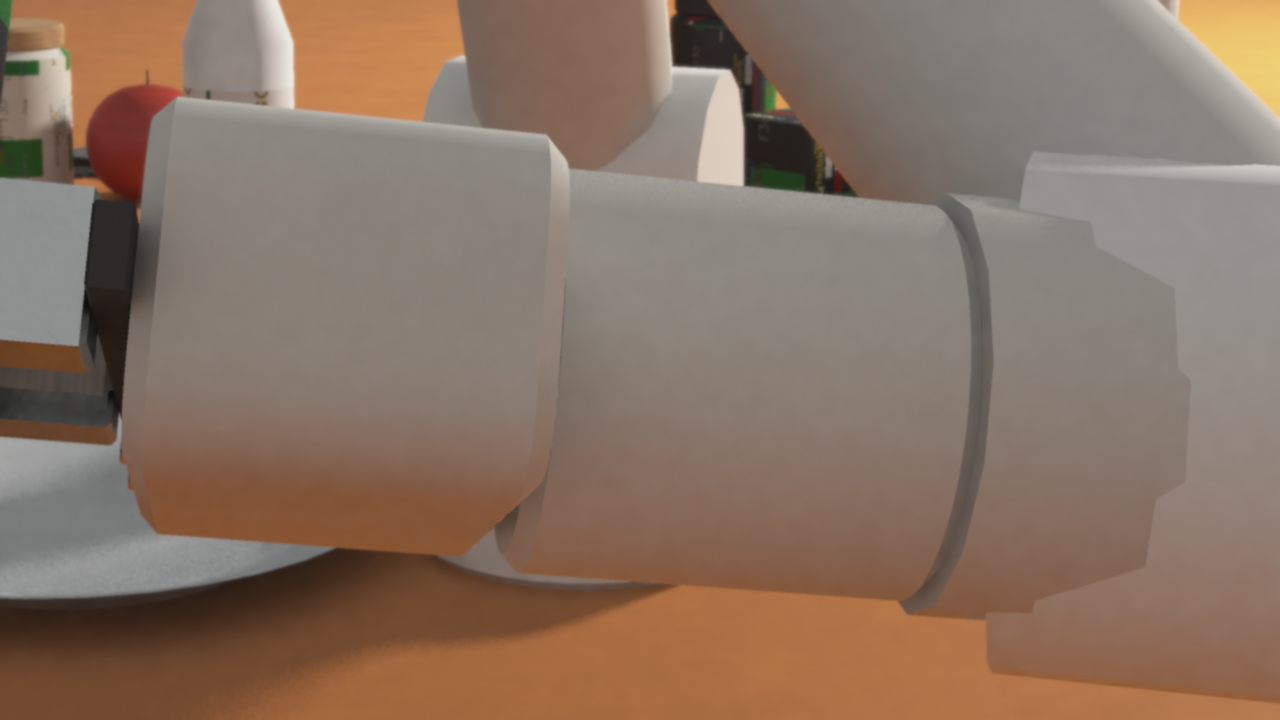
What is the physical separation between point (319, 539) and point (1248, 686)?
0.163 m

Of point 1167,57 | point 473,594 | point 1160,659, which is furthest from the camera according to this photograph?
point 473,594

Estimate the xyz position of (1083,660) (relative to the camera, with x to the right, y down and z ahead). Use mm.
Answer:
(76, 52, 409)

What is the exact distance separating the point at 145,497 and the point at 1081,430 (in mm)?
150

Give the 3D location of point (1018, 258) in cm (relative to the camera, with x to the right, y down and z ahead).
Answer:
(6.2, -1.7, 38.8)

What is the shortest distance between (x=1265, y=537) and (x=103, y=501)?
2.100 ft

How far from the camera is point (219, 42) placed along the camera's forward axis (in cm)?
127.0

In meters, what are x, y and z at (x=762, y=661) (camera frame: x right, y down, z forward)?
(0.041, 0.102, 0.801)

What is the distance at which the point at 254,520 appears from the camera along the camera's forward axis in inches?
15.62

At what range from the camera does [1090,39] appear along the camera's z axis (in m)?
0.456

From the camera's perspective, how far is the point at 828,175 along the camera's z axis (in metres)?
1.540

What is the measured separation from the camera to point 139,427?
335 mm

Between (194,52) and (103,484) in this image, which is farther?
(194,52)

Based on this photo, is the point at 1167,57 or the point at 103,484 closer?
the point at 1167,57

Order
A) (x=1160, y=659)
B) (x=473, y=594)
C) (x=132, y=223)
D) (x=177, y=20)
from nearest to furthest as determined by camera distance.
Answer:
(x=132, y=223) < (x=1160, y=659) < (x=473, y=594) < (x=177, y=20)

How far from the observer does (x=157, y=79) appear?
215.3 centimetres

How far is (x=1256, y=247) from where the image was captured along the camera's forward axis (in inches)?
15.39

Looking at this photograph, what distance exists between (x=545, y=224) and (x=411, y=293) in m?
0.022

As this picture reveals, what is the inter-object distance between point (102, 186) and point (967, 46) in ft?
4.072

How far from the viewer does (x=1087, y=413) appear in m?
0.380

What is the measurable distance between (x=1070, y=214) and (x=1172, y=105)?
0.049 metres

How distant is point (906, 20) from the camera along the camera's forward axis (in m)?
0.480
